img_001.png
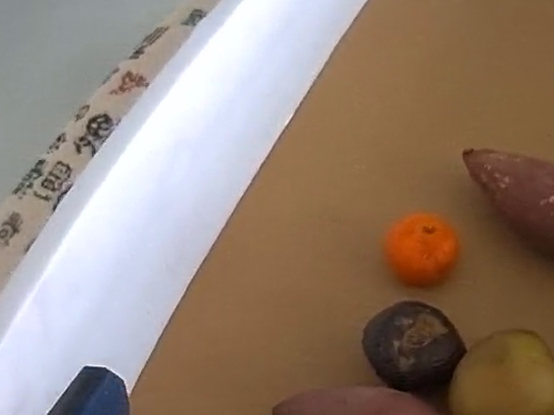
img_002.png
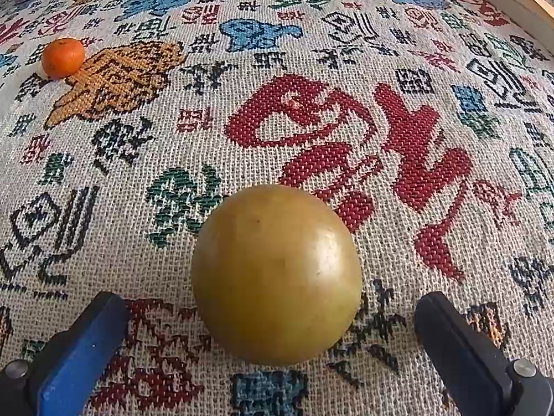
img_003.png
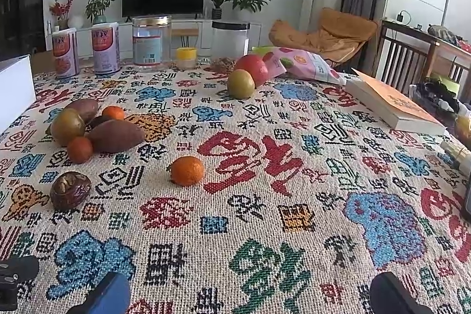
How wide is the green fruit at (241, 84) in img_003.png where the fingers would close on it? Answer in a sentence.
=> The green fruit at (241, 84) in img_003.png is approximately 0.047 meters in width.
